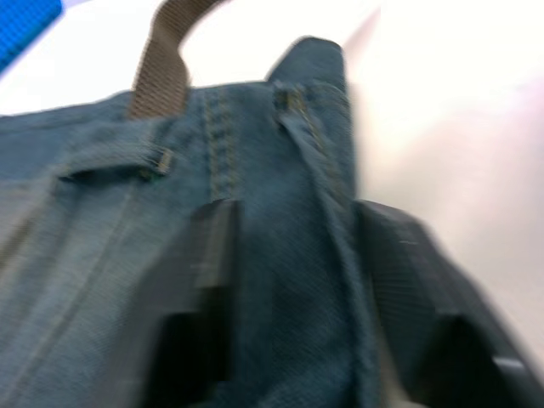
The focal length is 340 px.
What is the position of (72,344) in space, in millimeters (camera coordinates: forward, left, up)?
(92, 55, -39)

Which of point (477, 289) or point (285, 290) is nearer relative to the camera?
point (477, 289)

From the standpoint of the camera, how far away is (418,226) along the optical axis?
75mm

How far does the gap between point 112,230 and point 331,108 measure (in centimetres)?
8.5

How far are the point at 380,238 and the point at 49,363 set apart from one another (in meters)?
0.093

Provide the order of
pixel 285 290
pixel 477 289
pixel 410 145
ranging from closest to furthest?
pixel 477 289 → pixel 285 290 → pixel 410 145

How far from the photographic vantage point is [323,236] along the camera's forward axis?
0.091 meters

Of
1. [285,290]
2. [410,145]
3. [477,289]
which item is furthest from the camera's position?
[410,145]

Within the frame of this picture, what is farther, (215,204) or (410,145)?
(410,145)

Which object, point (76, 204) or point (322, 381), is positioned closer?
point (322, 381)

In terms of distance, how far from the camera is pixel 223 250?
6.7 cm

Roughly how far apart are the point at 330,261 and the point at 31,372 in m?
0.085

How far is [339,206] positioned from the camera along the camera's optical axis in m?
0.093

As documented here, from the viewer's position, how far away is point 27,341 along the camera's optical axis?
9.6cm

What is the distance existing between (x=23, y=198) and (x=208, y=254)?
113 millimetres

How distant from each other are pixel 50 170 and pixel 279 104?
0.102m

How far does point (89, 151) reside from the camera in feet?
0.431

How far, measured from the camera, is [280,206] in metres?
0.100

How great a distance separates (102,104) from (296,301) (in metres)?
0.133

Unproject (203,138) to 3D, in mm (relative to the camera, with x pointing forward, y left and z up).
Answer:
(125, 25, 24)

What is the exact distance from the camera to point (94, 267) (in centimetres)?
10.7

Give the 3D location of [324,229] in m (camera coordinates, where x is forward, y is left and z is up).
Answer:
(0.092, -0.015, -0.007)

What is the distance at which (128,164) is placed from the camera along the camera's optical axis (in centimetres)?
12.1
